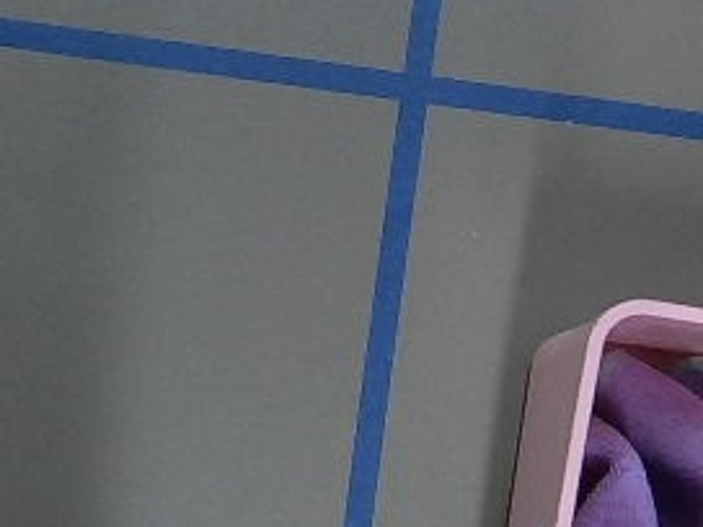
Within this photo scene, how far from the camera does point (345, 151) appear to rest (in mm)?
426

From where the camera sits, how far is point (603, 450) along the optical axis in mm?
379

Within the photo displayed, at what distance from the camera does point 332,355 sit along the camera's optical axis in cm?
42.2

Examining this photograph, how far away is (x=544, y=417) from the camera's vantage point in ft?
1.245

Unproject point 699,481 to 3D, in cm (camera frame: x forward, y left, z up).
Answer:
(36.9, -10.6, -6.7)

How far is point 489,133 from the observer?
16.95 inches

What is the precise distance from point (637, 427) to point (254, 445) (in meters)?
0.130

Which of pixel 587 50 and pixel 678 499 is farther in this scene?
pixel 587 50

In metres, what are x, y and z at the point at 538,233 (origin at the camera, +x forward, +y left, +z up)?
(0.430, -0.066, 0.010)

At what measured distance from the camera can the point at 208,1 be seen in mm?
425

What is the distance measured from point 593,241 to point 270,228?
11.5cm

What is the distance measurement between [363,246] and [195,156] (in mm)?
67

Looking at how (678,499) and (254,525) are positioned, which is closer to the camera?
(678,499)

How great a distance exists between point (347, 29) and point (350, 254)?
0.080m

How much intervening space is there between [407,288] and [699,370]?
4.19 inches

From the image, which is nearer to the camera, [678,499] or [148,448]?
[678,499]

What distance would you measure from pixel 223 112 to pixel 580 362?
16.2 cm

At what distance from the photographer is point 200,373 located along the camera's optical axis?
417 mm

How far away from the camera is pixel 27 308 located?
0.413 metres

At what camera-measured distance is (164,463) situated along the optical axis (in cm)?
41.5

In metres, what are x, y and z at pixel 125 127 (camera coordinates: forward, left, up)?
(0.420, 0.080, 0.048)
